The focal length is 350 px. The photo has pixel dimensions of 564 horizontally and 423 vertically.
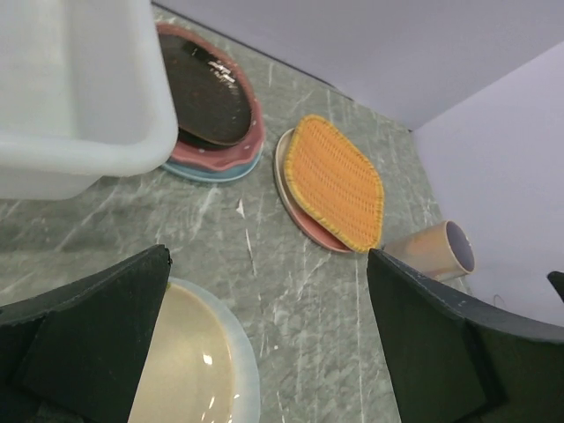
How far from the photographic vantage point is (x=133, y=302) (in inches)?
4.50

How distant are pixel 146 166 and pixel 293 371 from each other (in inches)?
10.91

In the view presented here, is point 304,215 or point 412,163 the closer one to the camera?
point 304,215

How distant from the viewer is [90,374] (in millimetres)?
89

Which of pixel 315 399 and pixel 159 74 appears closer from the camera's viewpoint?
pixel 159 74

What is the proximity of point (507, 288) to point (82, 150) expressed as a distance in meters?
0.855

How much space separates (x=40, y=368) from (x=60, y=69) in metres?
0.348

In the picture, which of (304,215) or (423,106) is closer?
(304,215)

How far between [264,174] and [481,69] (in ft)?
1.979

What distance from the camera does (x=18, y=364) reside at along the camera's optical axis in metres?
0.066

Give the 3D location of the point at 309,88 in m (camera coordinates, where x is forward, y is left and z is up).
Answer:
(0.646, -0.054, 0.235)

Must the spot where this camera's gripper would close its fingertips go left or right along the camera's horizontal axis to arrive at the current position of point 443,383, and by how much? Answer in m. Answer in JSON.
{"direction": "right", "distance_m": 0.043}

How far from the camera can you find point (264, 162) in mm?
478

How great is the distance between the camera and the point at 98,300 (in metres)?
0.093

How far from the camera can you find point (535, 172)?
28.71 inches

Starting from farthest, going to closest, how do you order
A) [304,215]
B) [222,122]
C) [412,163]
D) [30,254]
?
[412,163] → [304,215] → [222,122] → [30,254]

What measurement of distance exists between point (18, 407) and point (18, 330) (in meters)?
0.018

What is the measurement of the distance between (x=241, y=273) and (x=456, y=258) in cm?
31.2

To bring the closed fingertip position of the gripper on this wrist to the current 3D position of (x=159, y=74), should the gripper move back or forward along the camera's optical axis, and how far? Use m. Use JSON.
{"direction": "forward", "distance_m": 0.092}

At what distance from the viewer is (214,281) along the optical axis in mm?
354

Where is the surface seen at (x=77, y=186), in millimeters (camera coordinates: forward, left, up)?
(266, 158, 21)

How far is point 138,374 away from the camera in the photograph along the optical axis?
0.119m

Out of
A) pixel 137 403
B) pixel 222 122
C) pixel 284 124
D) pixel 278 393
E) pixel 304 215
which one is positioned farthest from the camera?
pixel 284 124

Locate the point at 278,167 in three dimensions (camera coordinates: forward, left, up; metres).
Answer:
(0.487, 0.003, 0.065)

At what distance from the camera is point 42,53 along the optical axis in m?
0.322

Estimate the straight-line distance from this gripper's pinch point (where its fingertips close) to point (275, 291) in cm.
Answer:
26.2

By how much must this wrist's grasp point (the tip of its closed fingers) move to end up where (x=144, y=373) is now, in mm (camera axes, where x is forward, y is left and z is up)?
(96, 92, -97)
